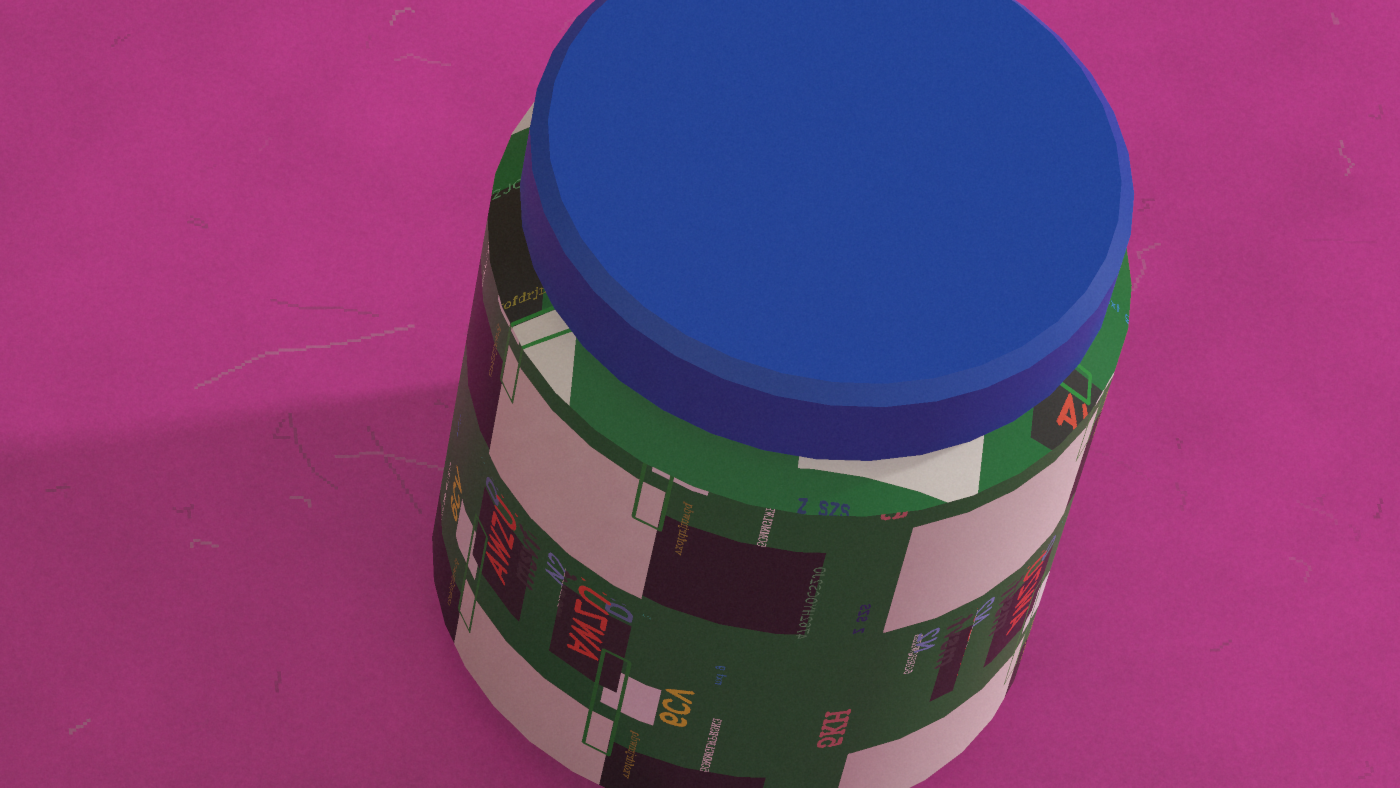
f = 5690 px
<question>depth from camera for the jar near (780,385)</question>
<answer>68.1 centimeters</answer>
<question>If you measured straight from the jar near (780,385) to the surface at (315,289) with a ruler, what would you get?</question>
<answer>13.6 centimeters</answer>
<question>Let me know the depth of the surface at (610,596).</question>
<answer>71.8 centimeters</answer>
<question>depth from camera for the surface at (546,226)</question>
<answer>69.4 centimeters</answer>
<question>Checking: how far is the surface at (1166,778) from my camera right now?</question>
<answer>77.0 centimeters</answer>
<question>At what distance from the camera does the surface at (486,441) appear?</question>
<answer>72.5 centimeters</answer>
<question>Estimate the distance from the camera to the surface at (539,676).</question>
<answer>74.1 centimeters</answer>
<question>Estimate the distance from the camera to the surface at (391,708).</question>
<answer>75.9 centimeters</answer>
